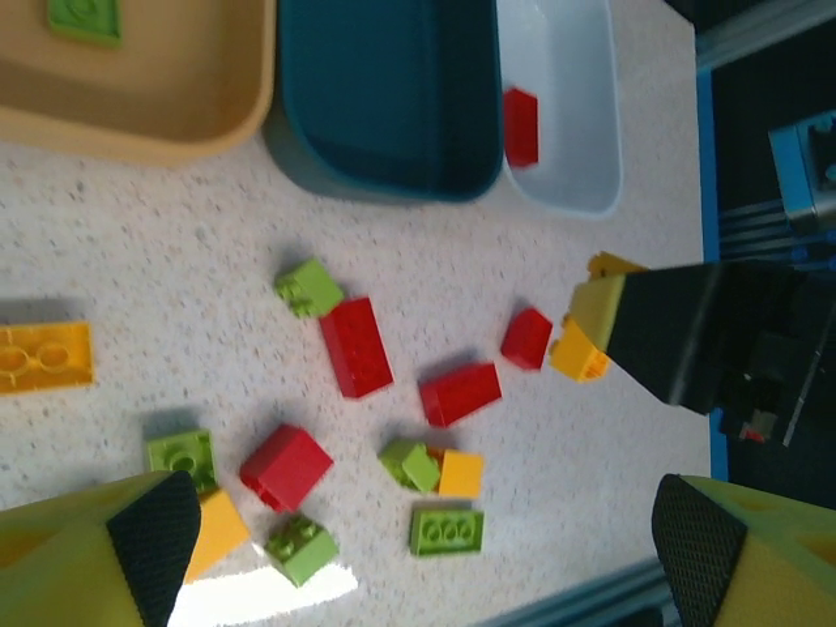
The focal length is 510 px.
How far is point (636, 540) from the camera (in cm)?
54.9
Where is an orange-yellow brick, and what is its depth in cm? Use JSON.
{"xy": [579, 353], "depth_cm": 24.9}
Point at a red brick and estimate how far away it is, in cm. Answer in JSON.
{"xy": [520, 127], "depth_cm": 44.9}
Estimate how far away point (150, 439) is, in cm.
27.9
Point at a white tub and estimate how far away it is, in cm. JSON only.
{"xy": [575, 118], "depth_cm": 49.6}
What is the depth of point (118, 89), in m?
0.279
